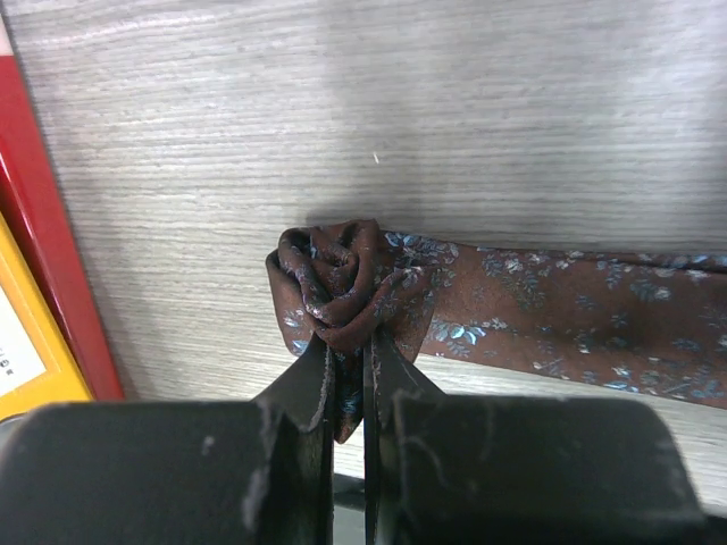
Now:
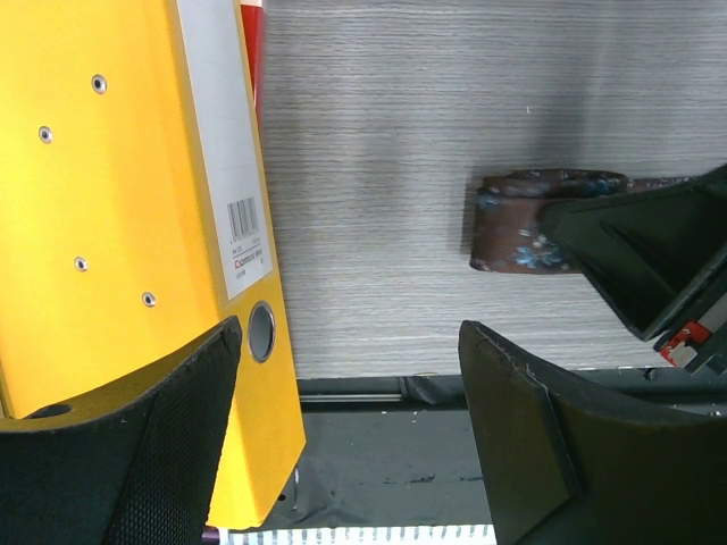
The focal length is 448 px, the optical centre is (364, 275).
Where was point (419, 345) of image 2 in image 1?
hidden
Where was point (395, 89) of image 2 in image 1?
[184, 136]
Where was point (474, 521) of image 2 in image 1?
out of view
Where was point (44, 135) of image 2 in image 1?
out of view
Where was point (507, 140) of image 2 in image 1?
[351, 203]
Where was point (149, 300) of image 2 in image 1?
out of view
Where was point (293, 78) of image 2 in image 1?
[71, 130]
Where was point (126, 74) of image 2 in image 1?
out of view
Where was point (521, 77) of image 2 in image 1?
[357, 106]
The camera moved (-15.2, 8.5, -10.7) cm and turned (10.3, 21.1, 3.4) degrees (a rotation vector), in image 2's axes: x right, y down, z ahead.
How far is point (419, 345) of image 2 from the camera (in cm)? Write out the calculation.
Match in image 1: hidden, so can't triangulate
Depth by eye ≈ 30.1 cm
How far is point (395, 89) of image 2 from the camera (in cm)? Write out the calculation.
Match in image 1: (184, 136)
Lens distortion: small
With the camera's turn undone = (184, 136) rotated by (-10.3, -21.1, -3.4) degrees = (-47, 215)
Disparity in x = -47 - 395 = -442 px
Pixels from centre = -47 - 364 = -411 px
Depth = (focal length · move right - pixels from centre · move ahead) / disparity = (448 · (-15.2) - (-411) · (-10.7)) / (-442) = (-6809.6 - 4397.7) / (-442) = -11207.3 / (-442) = 25.4 cm
